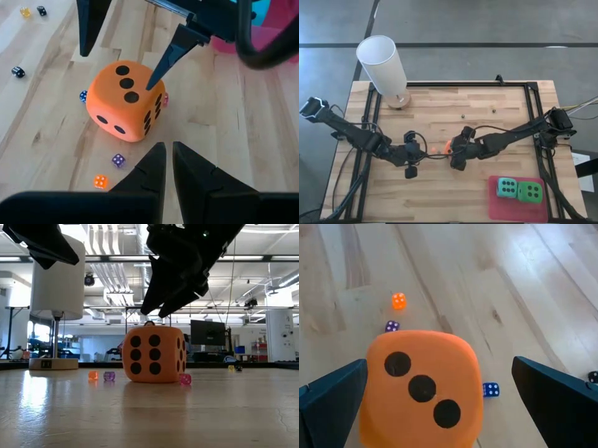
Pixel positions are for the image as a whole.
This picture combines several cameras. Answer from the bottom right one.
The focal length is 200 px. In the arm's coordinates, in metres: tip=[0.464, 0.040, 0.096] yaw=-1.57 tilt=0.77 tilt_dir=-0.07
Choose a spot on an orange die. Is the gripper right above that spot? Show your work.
Orange die: pixel (426, 387)
Where the gripper would land: (439, 377)
Error right in the image ≈ -0.008 m
Error up in the image ≈ -0.006 m
Image right, in the arm's axes = (cos(yaw), sin(yaw)) = (cos(-1.57), sin(-1.57)) = (0.001, -1.000)
Image up, in the arm's axes = (-sin(yaw), cos(yaw)) = (1.000, 0.001)
Move = error right * image right + error up * image up = -0.008 * (0.001, -1.000) + (-0.006) * (1.000, 0.001) = (-0.006, 0.008) m
Goal = tip + move = (0.464, 0.040) + (-0.006, 0.008) = (0.458, 0.048) m
Distance to move = sqrt((-0.006)^2 + 0.008^2) = 0.010 m
Lined up (within 0.02 m)? 0.010 < 0.02, so yes
